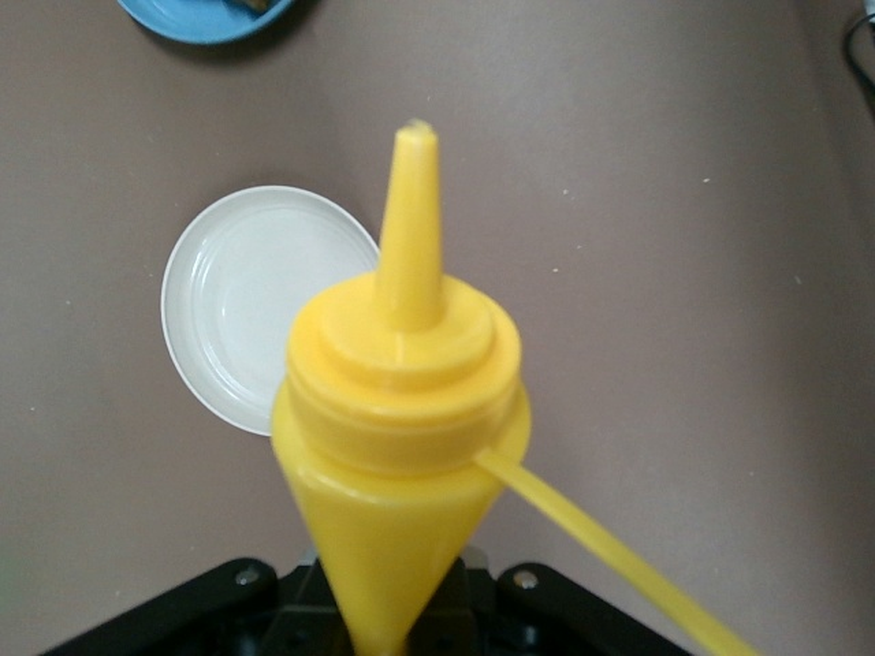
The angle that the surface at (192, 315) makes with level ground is 25 degrees.
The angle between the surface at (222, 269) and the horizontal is 7 degrees.
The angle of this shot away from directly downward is 12 degrees.
